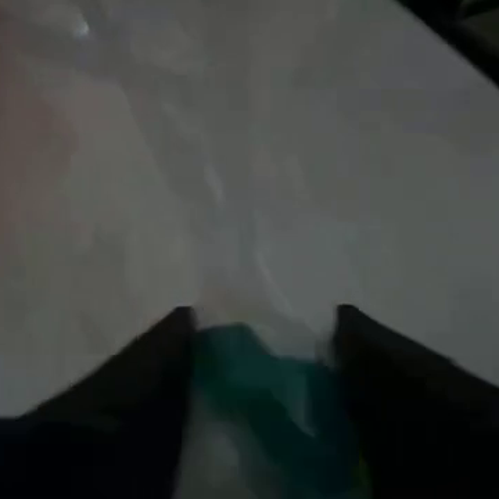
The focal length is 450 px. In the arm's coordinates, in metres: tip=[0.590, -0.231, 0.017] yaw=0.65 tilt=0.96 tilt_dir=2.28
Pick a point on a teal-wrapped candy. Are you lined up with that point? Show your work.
Teal-wrapped candy: at (261, 381)
Where the gripper would land if lowered straight down: (271, 332)
Gap right in the image ~ -0.003 m
Gap up in the image ~ -0.014 m
Image right, in the arm's axes = (cos(yaw), sin(yaw)) = (cos(0.65), sin(0.65)) = (0.796, 0.605)
Image up, in the arm's axes = (-sin(yaw), cos(yaw)) = (-0.605, 0.796)
Move = gap right * image right + gap up * image up = -0.003 * (0.796, 0.605) + (-0.014) * (-0.605, 0.796) = (0.006, -0.013) m
Goal = tip + move = (0.590, -0.231) + (0.006, -0.013) = (0.596, -0.244) m
Length of the move = sqrt(0.006**2 + (-0.013)**2) = 0.014 m
Lined up (within 0.02 m)? 0.014 < 0.02, so yes
